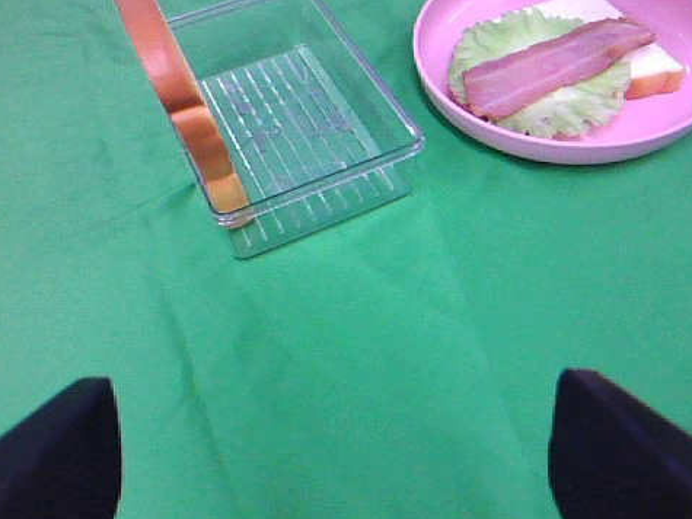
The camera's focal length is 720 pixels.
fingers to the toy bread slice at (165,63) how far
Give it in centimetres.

The toy bread slice at (165,63) is 28.2 cm away.

